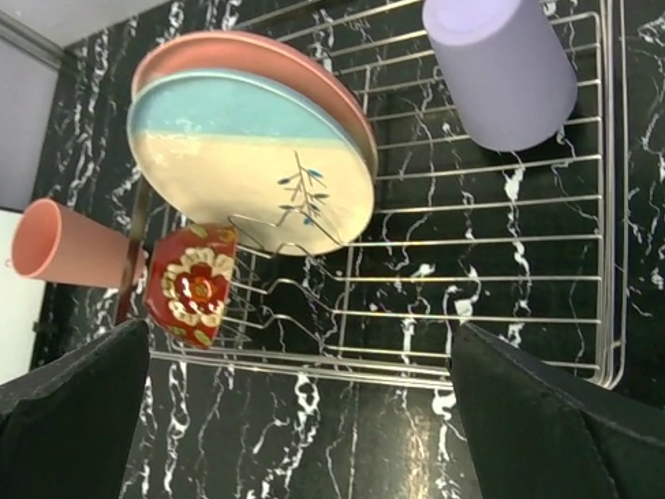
> How should I move, left or right, to get my gripper in line with the blue-and-cream plate at <232, 145>? Answer in a sentence.
In this image, the blue-and-cream plate at <232, 145> sits on the gripper's left.
> Report the distance the red bowl at <193, 260> lies ahead of the fingertips along the gripper's heading. Answer in a sentence.
Along where the gripper points, the separation between its tips and the red bowl at <193, 260> is 0.203 metres.
> Sideways move to line up with the dish rack at <372, 312>, please. Answer in a sentence.
In the left-right direction, the dish rack at <372, 312> is displaced from the claw by 0.065 metres right.
